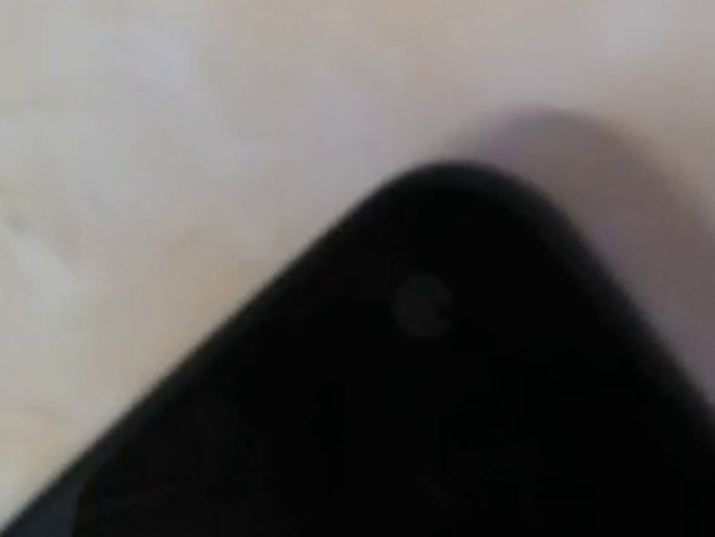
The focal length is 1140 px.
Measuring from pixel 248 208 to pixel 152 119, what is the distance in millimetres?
15

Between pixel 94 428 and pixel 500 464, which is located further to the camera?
pixel 94 428

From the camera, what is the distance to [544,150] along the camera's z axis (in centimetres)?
10.4

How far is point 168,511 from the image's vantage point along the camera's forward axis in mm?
112

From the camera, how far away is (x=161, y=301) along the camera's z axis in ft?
0.40

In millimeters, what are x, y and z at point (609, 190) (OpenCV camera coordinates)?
(23, -7, 102)

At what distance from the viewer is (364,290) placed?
10.4cm

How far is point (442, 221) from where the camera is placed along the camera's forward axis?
10.2 cm

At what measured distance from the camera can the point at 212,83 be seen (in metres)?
0.12

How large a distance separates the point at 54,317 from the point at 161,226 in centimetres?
1.7

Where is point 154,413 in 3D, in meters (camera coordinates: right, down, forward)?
(-0.020, 0.014, 0.113)

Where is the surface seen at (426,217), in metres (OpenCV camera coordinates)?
(0.006, -0.005, 0.103)

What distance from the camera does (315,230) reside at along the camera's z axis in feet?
0.37

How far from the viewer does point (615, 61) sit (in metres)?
0.10

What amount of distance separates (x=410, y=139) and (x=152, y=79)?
0.03 meters

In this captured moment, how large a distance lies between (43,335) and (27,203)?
0.049 feet

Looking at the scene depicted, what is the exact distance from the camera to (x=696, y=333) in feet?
0.32

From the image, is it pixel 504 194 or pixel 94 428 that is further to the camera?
pixel 94 428

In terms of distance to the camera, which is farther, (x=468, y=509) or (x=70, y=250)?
(x=70, y=250)

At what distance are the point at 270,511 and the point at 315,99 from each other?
0.04 metres
